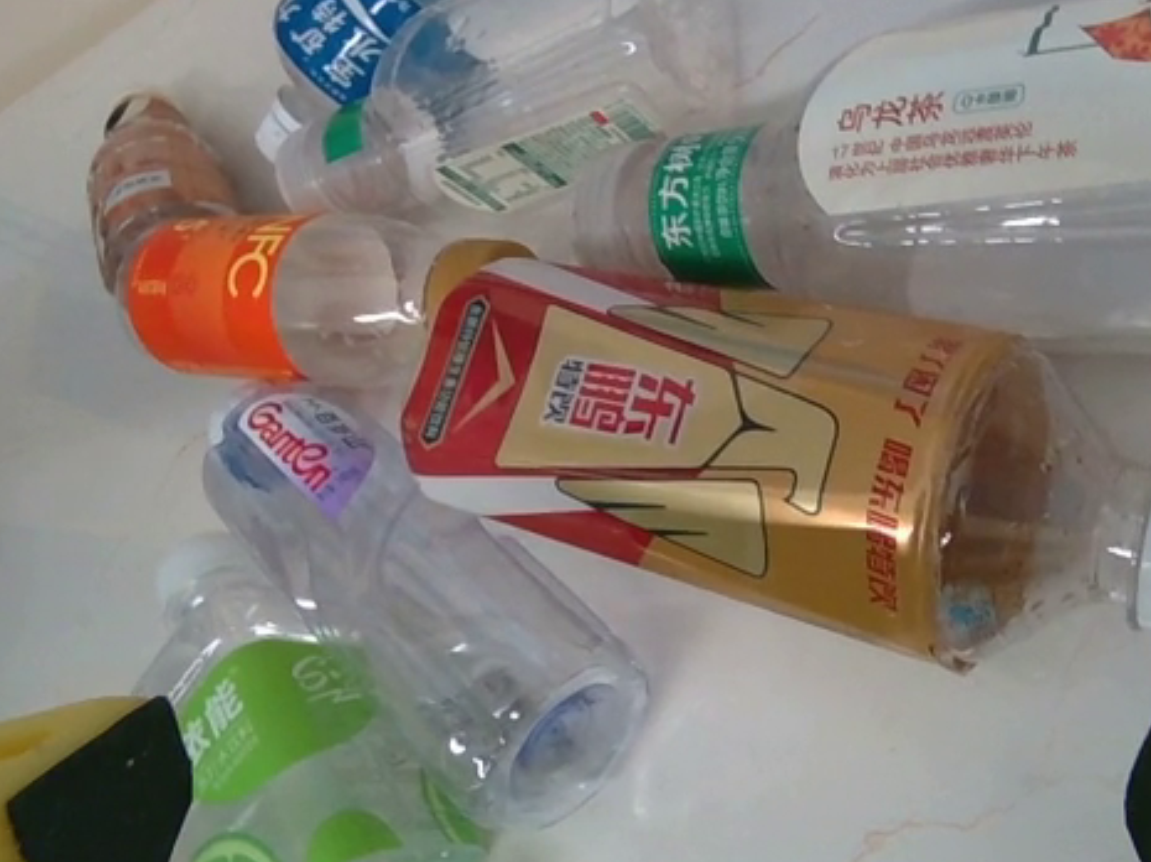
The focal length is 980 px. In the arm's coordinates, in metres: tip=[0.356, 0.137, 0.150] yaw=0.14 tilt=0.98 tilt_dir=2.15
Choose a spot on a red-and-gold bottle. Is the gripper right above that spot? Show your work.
Red-and-gold bottle: pixel (724, 442)
Spot straight below the gripper: (1006, 773)
Error right in the picture ≈ -0.029 m
Error up in the picture ≈ 0.058 m
Picture right, in the arm's axes = (cos(yaw), sin(yaw)) = (cos(0.14), sin(0.14)) = (0.990, 0.140)
Picture up, in the arm's axes = (-sin(yaw), cos(yaw)) = (-0.140, 0.990)
Move = error right · picture right + error up · picture up = -0.029 · (0.990, 0.140) + 0.058 · (-0.140, 0.990) = (-0.037, 0.053) m
Goal = tip + move = (0.356, 0.137) + (-0.037, 0.053) = (0.319, 0.190) m
Distance to move = √((-0.037)² + 0.053²) = 0.065 m
Lined up (within 0.02 m)? 0.065 ≥ 0.02, so no
